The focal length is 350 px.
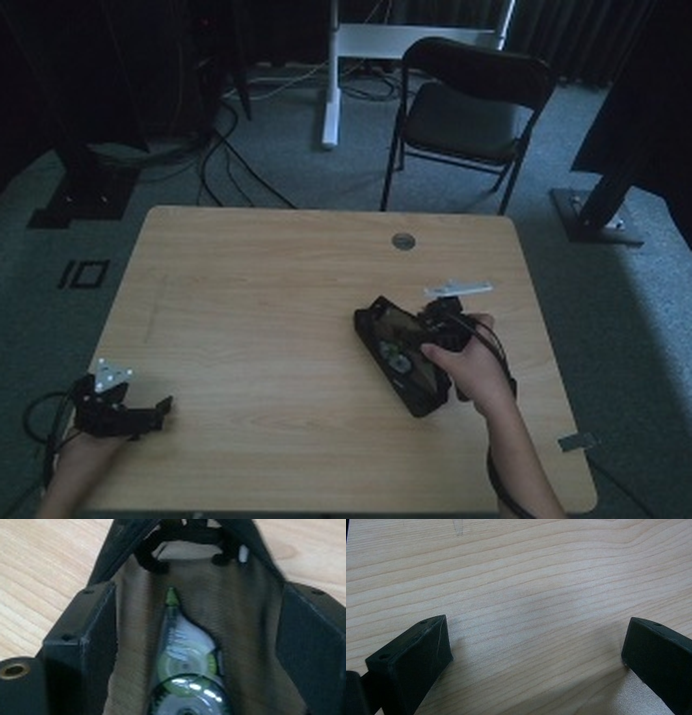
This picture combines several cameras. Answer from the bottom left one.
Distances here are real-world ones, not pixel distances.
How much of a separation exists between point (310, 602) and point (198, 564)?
14.4 cm

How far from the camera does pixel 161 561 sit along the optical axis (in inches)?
9.00

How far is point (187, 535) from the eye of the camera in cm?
19.6

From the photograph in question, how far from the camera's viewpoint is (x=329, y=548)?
220 mm

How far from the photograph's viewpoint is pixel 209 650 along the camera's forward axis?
191 millimetres

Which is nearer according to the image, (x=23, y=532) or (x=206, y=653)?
(x=206, y=653)

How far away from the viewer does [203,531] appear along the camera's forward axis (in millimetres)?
193

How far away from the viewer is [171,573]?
22.7cm

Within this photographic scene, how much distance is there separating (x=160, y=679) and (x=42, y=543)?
0.144m

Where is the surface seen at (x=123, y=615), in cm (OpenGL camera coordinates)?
(-3.2, 0.1, -22.0)

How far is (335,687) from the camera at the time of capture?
7.6 cm

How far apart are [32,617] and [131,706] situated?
9.2 centimetres

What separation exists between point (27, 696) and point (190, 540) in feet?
0.513

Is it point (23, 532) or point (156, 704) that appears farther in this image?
point (23, 532)

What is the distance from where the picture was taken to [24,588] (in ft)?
0.784

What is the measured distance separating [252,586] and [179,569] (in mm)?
48

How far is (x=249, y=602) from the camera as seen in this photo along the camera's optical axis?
0.212 meters

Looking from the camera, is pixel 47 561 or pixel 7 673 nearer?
pixel 7 673

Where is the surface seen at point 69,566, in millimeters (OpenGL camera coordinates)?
(-73, 36, -241)

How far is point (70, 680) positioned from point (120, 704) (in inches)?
5.11

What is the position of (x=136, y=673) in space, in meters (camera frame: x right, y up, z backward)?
(-0.022, -0.032, -0.204)

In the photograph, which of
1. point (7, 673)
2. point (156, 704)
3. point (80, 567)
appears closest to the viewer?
point (7, 673)

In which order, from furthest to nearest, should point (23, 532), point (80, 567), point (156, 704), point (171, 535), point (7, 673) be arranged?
1. point (23, 532)
2. point (80, 567)
3. point (171, 535)
4. point (156, 704)
5. point (7, 673)
